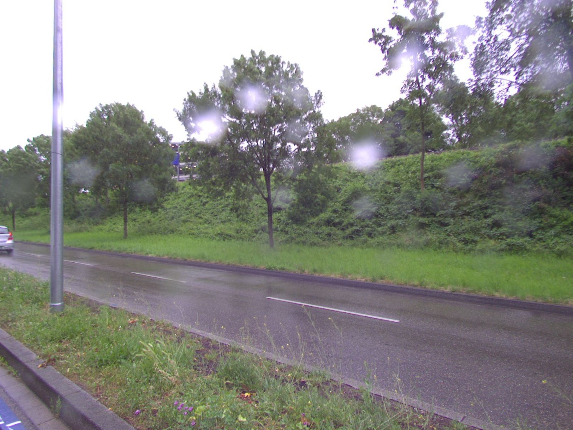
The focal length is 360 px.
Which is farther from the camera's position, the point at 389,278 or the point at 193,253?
the point at 193,253

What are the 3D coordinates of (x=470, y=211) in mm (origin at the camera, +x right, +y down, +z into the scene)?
(8783, -158, 17642)

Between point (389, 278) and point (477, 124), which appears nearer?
point (389, 278)

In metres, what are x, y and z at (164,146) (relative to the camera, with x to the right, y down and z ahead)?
(-8.96, -4.91, 26.01)

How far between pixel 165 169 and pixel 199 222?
16.1ft

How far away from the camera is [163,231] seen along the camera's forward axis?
28671mm

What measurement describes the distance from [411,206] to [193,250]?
39.4ft

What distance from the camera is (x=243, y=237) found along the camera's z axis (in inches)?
868

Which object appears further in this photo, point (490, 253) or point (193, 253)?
point (193, 253)

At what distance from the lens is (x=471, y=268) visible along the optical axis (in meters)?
10.8

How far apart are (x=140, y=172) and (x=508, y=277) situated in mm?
22617

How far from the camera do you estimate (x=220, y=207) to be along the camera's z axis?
30230mm

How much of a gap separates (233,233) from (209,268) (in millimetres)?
9679

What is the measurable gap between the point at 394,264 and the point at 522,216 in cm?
769

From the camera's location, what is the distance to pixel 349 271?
10781 millimetres

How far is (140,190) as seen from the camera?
2543 centimetres

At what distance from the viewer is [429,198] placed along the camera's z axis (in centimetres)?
1854

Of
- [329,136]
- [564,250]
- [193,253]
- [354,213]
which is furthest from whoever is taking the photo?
[354,213]

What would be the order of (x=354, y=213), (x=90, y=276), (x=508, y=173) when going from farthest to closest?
(x=354, y=213)
(x=508, y=173)
(x=90, y=276)

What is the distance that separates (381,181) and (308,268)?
1346cm

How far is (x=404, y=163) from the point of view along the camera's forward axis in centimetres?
2523

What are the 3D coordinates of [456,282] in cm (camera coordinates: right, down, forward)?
(411, 158, 894)

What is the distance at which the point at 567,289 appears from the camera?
7.85 m
